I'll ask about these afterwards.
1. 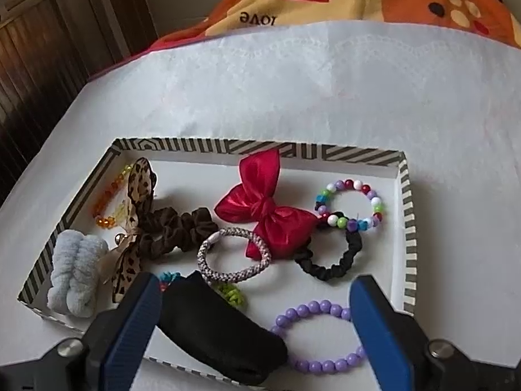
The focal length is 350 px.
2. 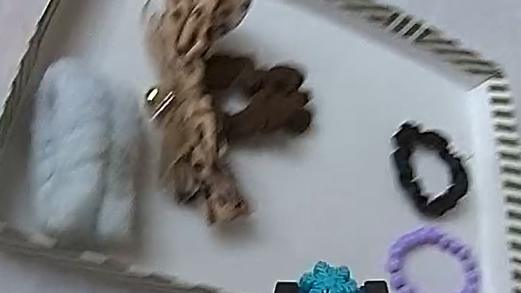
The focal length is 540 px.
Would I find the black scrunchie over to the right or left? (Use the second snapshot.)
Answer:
right
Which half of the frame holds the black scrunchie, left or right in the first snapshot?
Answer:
left
